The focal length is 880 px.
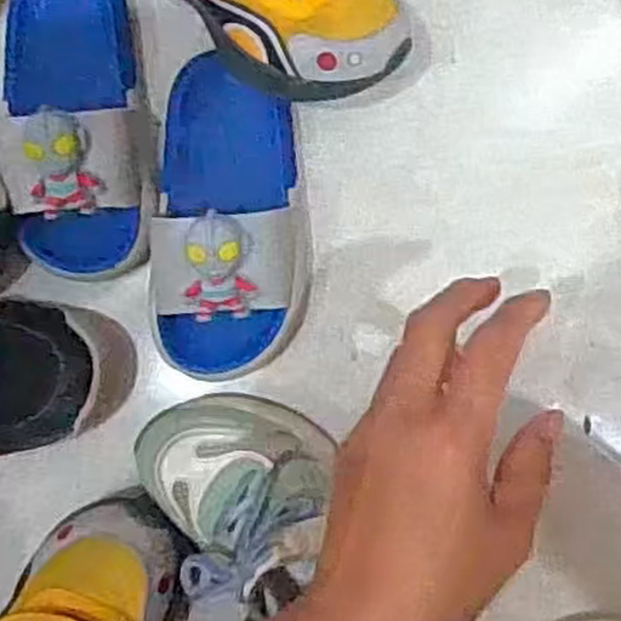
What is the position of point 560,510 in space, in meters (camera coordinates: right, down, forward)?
(0.133, 0.105, 0.466)

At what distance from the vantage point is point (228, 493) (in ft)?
1.445

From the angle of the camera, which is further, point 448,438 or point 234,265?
point 234,265

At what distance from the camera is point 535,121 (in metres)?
0.473

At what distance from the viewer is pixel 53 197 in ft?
1.475

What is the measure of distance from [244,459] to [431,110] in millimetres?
211

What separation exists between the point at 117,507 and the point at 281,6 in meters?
0.262

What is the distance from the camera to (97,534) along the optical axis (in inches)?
17.48

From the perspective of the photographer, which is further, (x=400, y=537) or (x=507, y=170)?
(x=507, y=170)

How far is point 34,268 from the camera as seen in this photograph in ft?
1.551

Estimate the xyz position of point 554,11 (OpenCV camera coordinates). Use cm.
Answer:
(13.7, -16.7, 47.3)

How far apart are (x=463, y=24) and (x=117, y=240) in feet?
0.735

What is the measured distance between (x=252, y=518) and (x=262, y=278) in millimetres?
117

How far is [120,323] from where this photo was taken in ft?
1.612

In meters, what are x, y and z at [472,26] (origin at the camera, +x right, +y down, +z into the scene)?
(0.091, -0.159, 0.477)

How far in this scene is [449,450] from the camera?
28.7 cm

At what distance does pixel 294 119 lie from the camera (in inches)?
18.83

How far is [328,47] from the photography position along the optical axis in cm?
42.3

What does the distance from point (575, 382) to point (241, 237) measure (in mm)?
195

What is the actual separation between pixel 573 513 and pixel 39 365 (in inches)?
11.21
